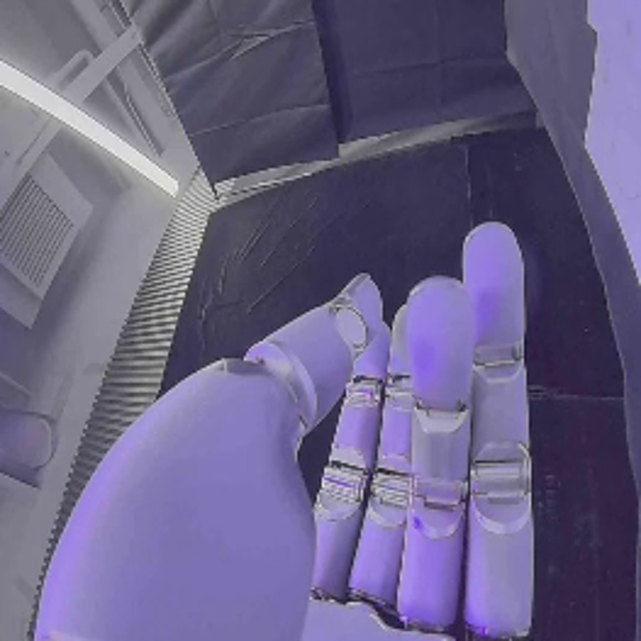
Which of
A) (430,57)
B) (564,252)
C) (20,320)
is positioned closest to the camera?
(564,252)

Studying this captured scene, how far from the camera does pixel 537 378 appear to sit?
27.67 inches

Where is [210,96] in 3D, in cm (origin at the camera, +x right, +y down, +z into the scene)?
(-42.6, -76.5, 125.2)

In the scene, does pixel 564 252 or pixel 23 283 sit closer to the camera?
pixel 564 252

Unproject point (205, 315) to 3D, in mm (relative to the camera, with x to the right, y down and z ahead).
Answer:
(-419, -23, 1180)

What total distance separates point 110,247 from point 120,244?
0.09 meters

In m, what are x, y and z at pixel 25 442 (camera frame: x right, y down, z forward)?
(-1.474, 0.418, 1.185)

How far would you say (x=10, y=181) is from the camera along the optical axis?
1201 millimetres

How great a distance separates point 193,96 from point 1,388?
152.6 cm

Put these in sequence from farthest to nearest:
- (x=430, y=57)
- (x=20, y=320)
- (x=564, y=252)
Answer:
(x=20, y=320)
(x=430, y=57)
(x=564, y=252)

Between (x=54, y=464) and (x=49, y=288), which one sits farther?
(x=49, y=288)

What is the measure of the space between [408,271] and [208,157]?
1.03 meters

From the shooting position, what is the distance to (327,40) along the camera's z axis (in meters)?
1.09

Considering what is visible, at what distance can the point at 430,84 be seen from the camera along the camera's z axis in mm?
1123

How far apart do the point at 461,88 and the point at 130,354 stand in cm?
155.6

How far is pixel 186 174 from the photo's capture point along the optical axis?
2.04 metres

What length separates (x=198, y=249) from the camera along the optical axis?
1437 millimetres

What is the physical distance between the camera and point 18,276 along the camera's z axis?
138.9cm

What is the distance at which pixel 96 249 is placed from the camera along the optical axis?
6.110 ft

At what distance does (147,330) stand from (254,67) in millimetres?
961

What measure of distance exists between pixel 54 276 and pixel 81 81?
3.486 ft

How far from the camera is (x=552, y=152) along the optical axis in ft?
3.19
